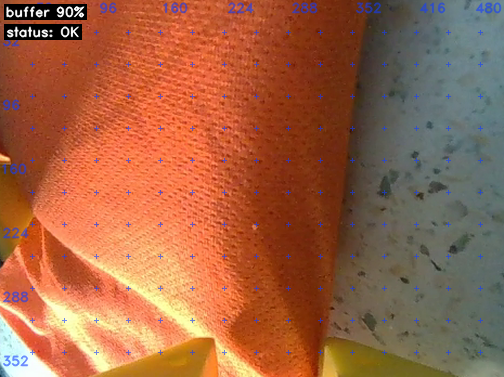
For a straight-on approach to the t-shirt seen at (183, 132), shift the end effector 18mm left and 46mm up.
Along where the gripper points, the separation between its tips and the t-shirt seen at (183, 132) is 18mm.
